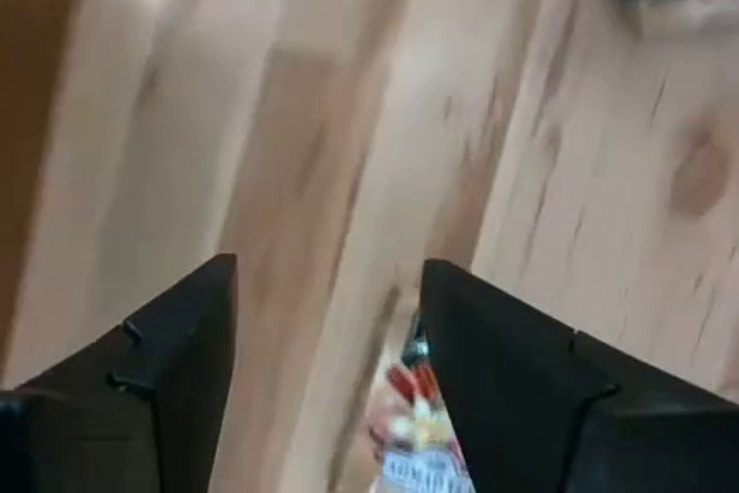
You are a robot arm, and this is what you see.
Operator: How far in the gripper's pointing direction does the sachet located at (414,428) lie beyond the fingertips?
Robot: 5.1 centimeters along the approach axis.
Operator: Which vertical adjustment, up or down in the camera picture, aims the jaws straight at the sachet located at (414,428)?
Robot: Down.
Operator: Estimate how far the sachet located at (414,428) sits to the left or right of the gripper tips.
Robot: Around 3.1 centimeters right.
